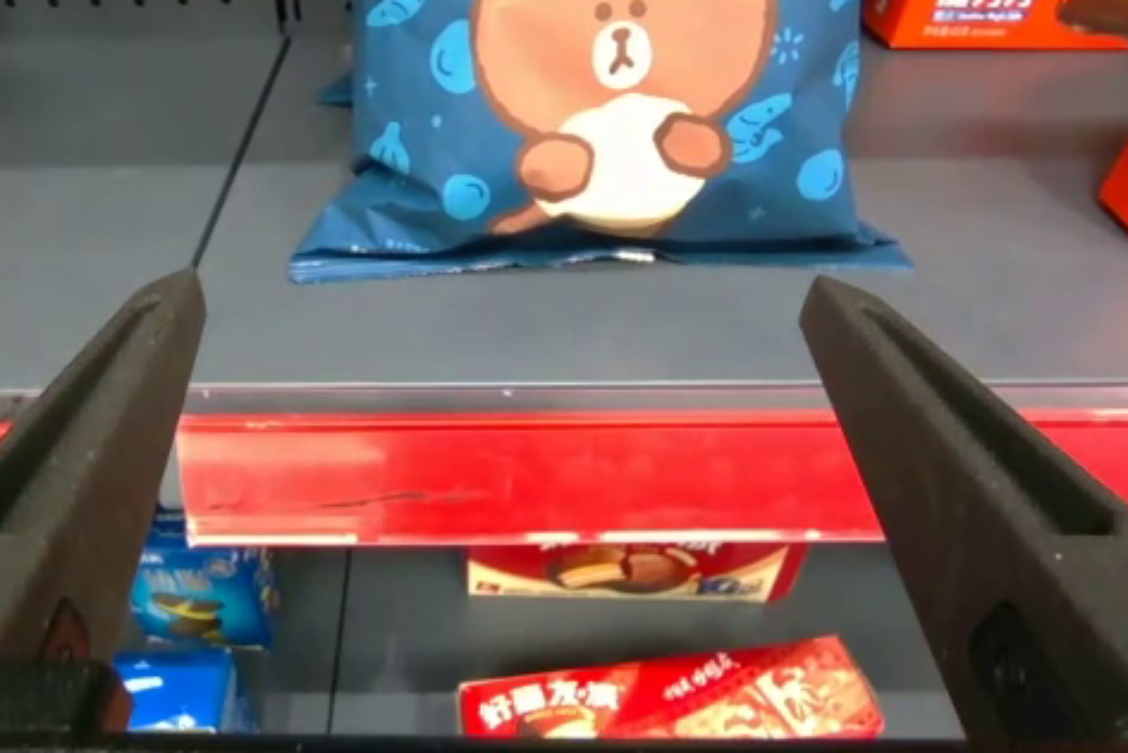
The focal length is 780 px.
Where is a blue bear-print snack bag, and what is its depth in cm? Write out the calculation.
Location: (608, 72)
Edges: (351, 87), (858, 72)
Size in the image = sqrt((858 - 351)**2 + (87 - 72)**2) = 507 px
Actual size ~ 16.8 cm
Distance from the camera = focal length * actual size / size in the image = 780 * 16.8 / 507 = 25.8 cm
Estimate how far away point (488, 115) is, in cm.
25.8
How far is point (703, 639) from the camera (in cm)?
58.3
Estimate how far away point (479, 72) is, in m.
0.254
